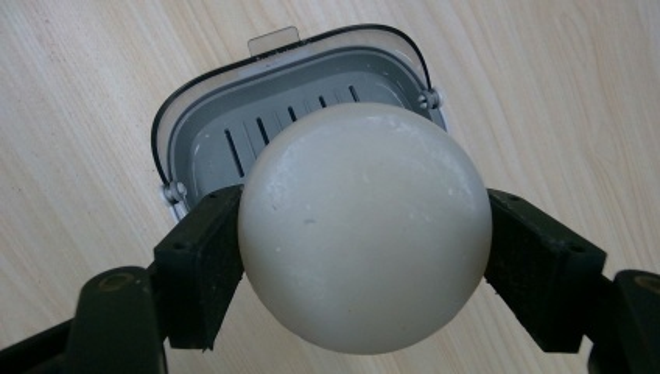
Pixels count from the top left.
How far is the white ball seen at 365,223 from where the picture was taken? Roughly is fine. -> 8 cm
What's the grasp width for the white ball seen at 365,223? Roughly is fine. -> 6 cm
